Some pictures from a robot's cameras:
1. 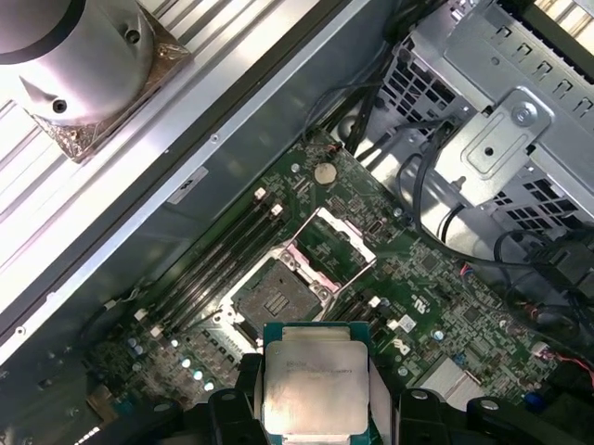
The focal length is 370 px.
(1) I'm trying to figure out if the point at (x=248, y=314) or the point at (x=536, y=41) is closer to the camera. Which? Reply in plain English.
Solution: The point at (x=536, y=41).
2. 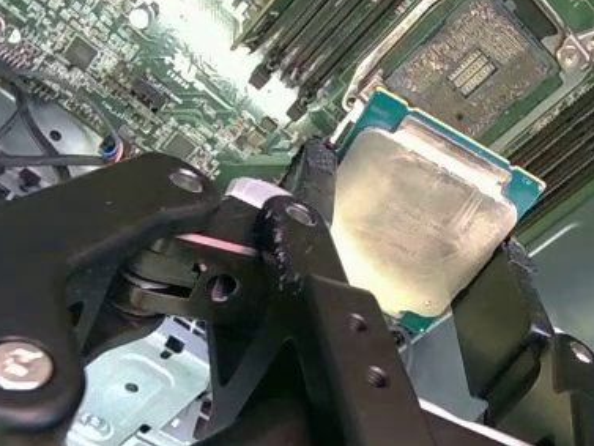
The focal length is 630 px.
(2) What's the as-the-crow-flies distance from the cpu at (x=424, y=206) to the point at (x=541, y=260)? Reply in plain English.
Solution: ~19.0 cm
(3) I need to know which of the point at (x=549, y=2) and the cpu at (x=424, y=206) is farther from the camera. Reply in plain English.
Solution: That would be the point at (x=549, y=2).
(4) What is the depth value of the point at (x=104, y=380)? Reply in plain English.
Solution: Around 28.4 cm.
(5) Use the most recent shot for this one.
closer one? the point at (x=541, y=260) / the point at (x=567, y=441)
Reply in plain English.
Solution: Should be the point at (x=567, y=441).
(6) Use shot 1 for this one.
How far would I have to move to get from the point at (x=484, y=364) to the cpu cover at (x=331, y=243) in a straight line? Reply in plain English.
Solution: They're about 17.1 cm apart.
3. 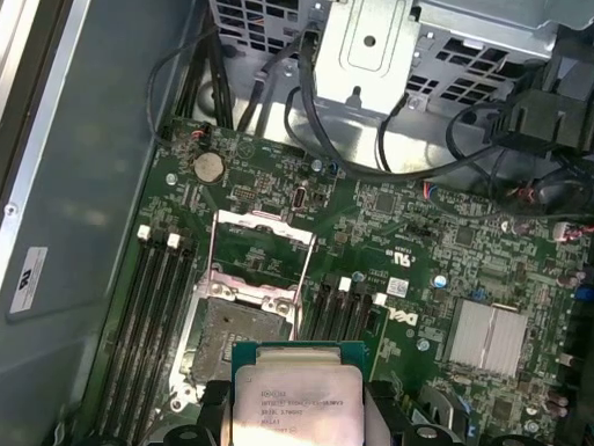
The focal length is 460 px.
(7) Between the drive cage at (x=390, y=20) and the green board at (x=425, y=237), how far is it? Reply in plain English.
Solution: Approximately 14.3 cm.
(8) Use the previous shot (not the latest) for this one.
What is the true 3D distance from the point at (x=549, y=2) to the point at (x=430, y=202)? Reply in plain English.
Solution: About 16.2 cm, straight-line.
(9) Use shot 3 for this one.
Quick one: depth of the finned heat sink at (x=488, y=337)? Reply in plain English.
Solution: Approximately 30.5 cm.
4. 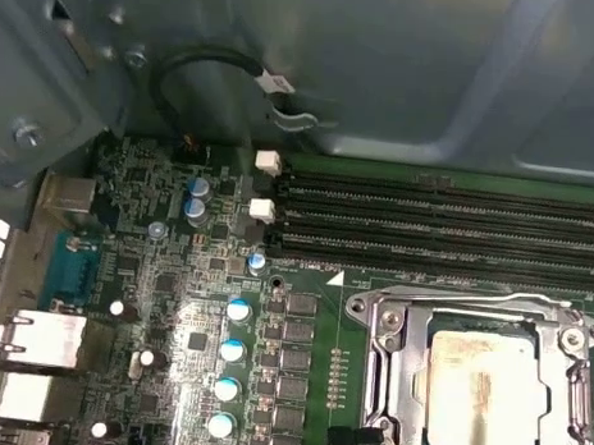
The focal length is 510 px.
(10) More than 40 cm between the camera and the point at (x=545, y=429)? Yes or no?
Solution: No.
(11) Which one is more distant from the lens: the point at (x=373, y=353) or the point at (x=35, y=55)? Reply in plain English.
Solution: The point at (x=373, y=353), it's more distant.
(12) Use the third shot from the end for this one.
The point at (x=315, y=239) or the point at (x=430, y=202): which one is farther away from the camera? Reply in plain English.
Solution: It's the point at (x=430, y=202).
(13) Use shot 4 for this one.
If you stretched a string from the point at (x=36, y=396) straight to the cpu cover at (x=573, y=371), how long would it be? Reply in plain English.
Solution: Around 18.5 cm, point to point.
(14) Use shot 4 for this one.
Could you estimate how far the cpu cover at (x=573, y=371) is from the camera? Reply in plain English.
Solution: The camera is 18.0 cm from the cpu cover at (x=573, y=371).
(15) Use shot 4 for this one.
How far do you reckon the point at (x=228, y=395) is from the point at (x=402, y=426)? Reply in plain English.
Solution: My estimate is 6.2 cm.
